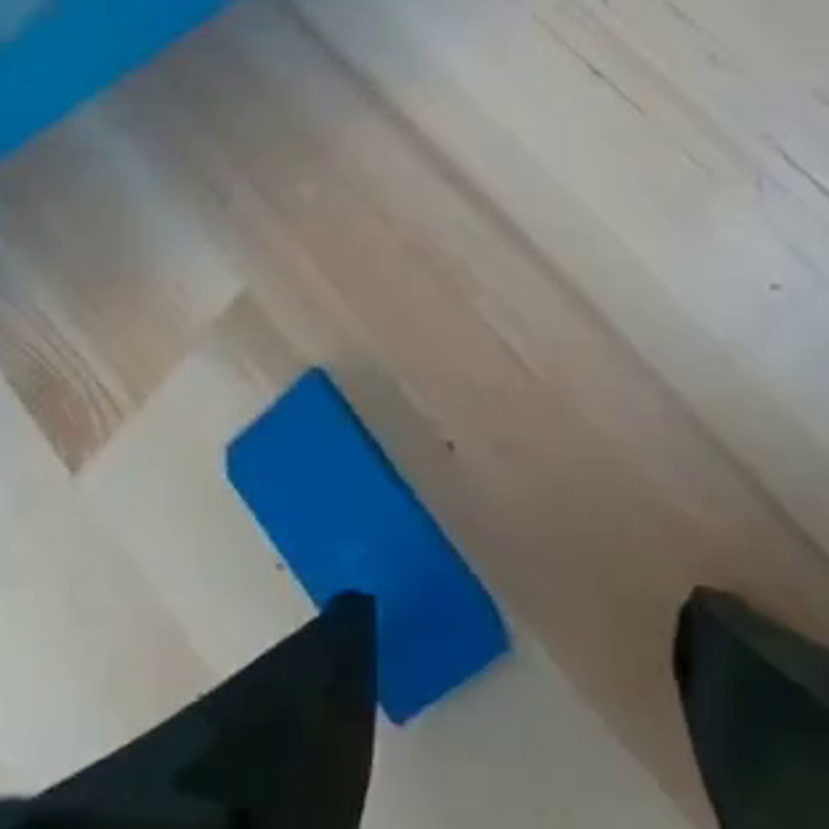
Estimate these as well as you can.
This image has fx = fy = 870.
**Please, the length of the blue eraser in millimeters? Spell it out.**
Forty-nine millimetres

